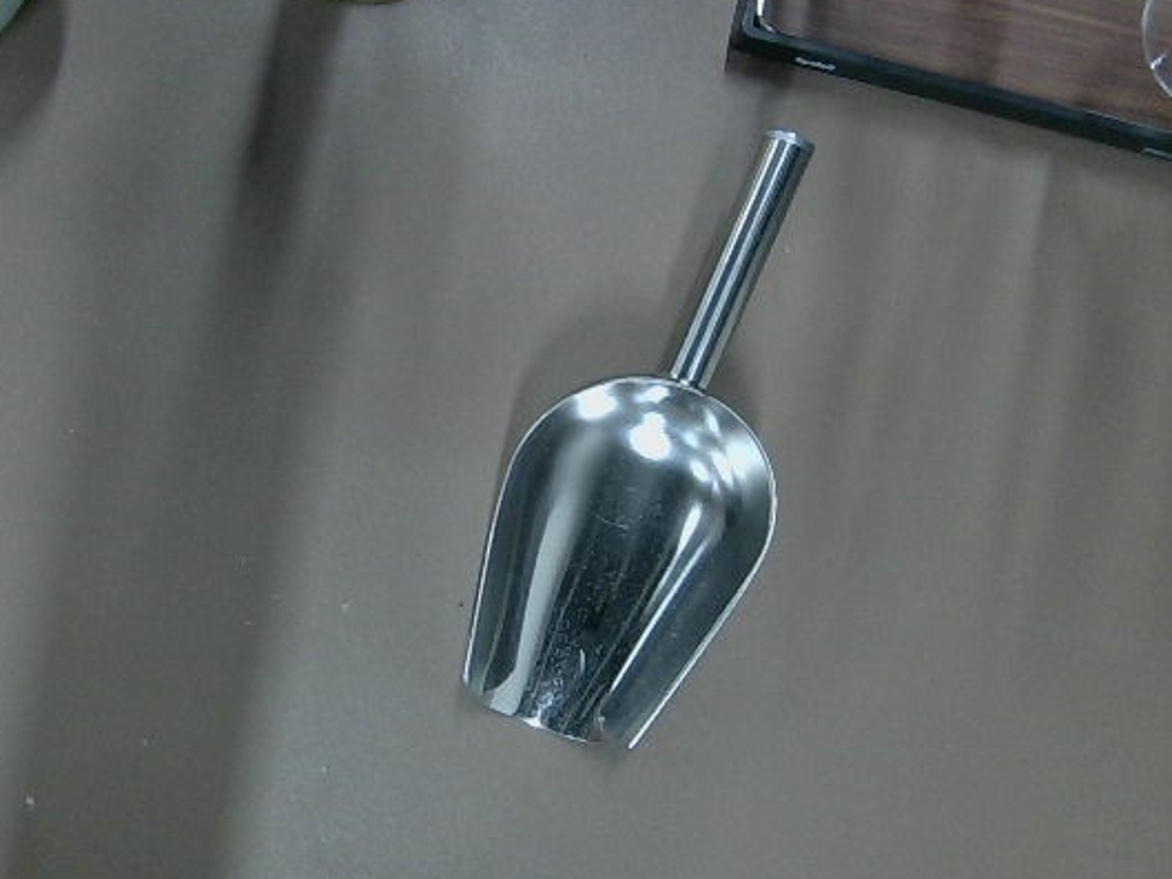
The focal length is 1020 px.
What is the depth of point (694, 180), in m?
0.406
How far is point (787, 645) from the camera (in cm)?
40.7
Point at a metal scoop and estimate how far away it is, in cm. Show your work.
Pixel: (636, 503)
Edges: (589, 388), (774, 498)
Size in pixels = sqrt((774 - 589)**2 + (498 - 388)**2) = 215 px
Real size ~ 7.6 cm
Distance = focal length * real size / size in pixels = 1020 * 7.6 / 215 = 36.1 cm
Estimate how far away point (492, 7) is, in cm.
40.4
